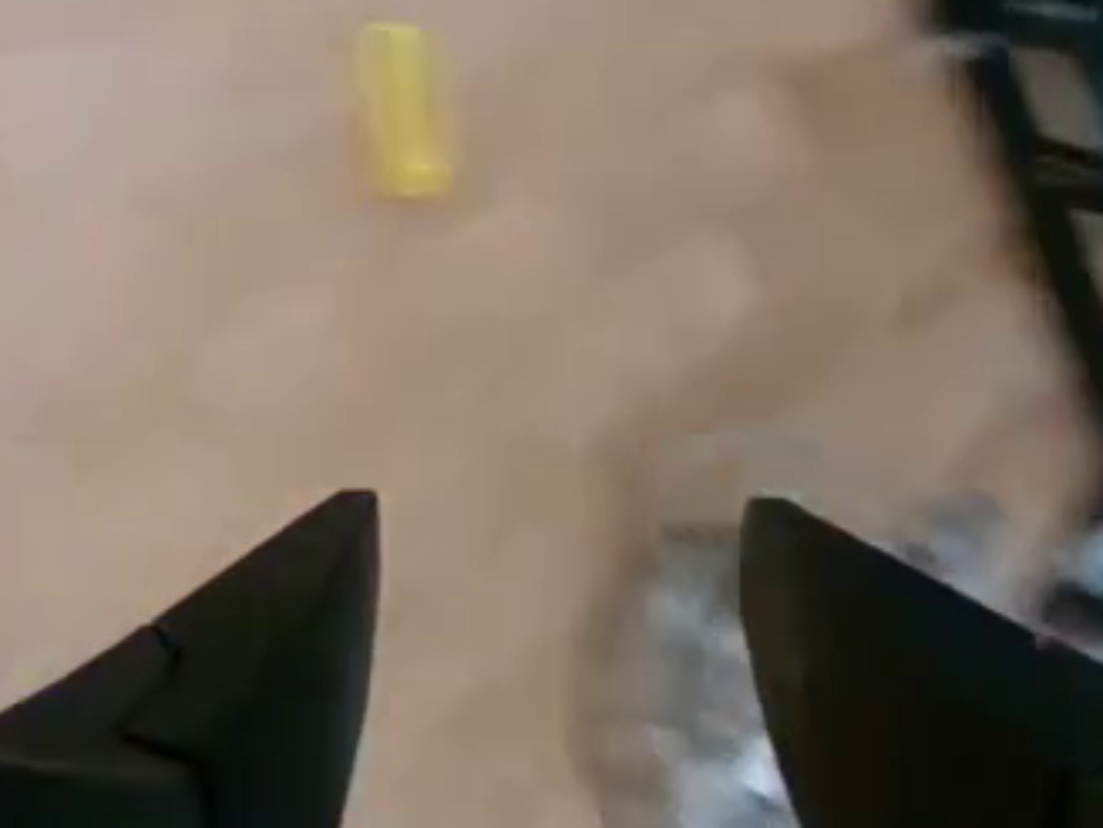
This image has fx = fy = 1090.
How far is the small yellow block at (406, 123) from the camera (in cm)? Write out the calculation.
Actual size ≈ 6.4 cm
Endpoints: (389, 24), (419, 197)
Size in pixels = √((419 − 389)² + (197 − 24)²) = 176 px
Distance = focal length × actual size ÷ size in pixels = 1090 × 6.4 ÷ 176 = 39.6 cm
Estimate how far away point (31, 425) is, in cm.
28.3
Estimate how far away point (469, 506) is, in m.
0.37
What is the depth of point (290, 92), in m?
0.36
